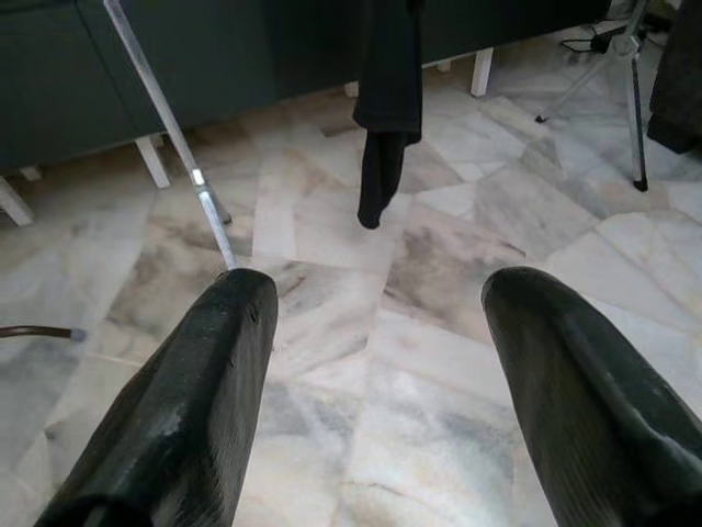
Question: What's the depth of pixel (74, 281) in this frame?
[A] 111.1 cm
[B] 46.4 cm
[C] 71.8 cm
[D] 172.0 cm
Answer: A

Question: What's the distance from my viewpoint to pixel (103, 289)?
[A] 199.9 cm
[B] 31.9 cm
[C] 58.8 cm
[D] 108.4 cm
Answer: D

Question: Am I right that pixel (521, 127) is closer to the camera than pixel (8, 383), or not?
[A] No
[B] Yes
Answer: A

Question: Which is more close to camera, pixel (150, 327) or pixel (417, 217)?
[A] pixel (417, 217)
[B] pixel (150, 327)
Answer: B

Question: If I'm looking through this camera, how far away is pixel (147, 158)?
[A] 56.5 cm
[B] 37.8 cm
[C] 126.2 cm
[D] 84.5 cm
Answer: C

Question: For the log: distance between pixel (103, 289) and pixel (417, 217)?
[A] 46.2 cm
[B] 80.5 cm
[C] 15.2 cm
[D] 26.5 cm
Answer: B

